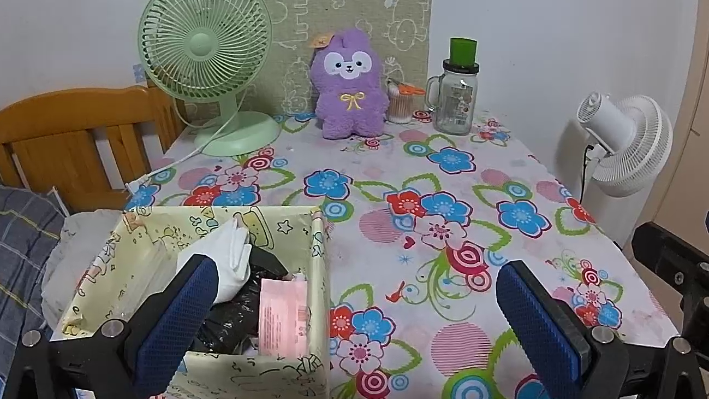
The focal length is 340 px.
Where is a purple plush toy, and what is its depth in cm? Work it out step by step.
Position in the image: (348, 91)
Endpoints: (317, 89), (380, 80)
Size in the image = √((380 − 317)² + (89 − 80)²) = 64 px
True size ≈ 12.2 cm
Depth = focal length × true size / size in the image = 340 × 12.2 / 64 = 64.8 cm
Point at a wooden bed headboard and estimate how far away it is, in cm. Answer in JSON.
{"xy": [67, 135], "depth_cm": 65.0}
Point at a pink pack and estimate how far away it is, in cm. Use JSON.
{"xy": [283, 317], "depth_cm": 23.5}
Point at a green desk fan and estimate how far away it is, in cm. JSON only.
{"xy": [206, 52], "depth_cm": 44.2}
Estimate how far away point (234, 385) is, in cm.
16.9
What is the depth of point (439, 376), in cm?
24.0
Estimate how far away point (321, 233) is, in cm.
26.7
